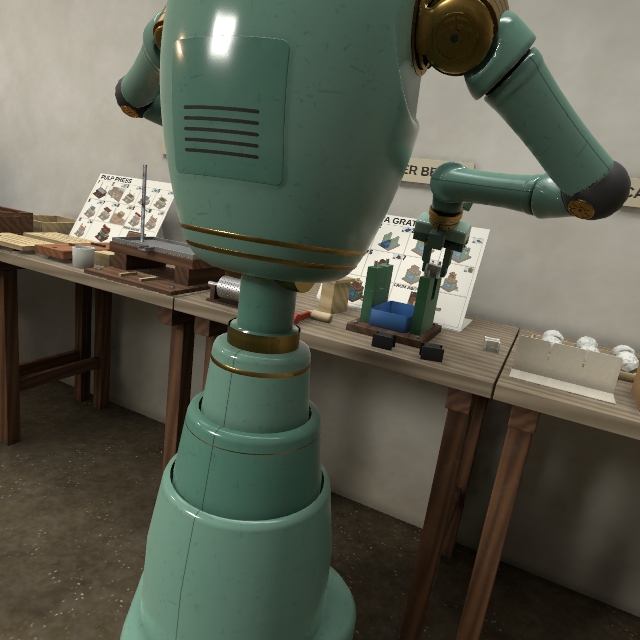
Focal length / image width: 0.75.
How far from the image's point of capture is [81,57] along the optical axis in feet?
6.61

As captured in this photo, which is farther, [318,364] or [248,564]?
[318,364]

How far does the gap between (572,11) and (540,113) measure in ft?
2.74

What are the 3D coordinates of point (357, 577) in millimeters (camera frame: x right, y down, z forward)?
(109, 749, 1419)

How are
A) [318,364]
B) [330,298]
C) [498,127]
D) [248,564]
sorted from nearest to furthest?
1. [248,564]
2. [330,298]
3. [498,127]
4. [318,364]

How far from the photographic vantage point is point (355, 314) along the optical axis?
1.30 metres

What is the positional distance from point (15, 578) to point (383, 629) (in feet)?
3.15

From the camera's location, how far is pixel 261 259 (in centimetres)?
68.7

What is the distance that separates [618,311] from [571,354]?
48.9 centimetres

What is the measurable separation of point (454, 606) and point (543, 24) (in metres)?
1.59

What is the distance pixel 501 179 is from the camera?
871 millimetres

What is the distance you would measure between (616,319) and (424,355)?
0.68 m

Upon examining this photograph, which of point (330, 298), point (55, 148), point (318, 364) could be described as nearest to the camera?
point (330, 298)

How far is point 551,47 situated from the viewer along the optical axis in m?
1.28

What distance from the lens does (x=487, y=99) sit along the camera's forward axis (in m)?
0.70

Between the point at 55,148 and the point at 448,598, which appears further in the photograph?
the point at 55,148

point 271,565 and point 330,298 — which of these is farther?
point 330,298

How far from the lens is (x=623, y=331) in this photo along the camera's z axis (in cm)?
131.4

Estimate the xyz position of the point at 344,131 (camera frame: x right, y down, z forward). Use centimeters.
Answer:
(3.1, -23.8, 61.6)

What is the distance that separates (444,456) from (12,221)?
1698 mm

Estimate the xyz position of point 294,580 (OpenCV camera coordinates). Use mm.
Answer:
(-43, 438, 820)

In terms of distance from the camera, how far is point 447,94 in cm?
141.3

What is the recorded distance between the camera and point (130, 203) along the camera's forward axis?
1877 millimetres
